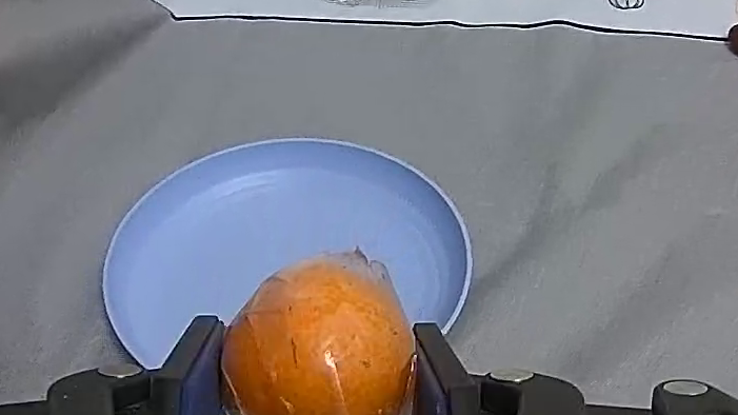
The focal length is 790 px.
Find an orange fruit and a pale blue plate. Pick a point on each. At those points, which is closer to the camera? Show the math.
Orange fruit: at (316, 359), depth ~ 12.6 cm
Pale blue plate: at (234, 216), depth ~ 48.3 cm
Comparison: 12.6 < 48.3
Answer: orange fruit
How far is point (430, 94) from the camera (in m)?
0.582
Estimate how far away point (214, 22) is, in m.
0.683
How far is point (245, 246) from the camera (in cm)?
46.5
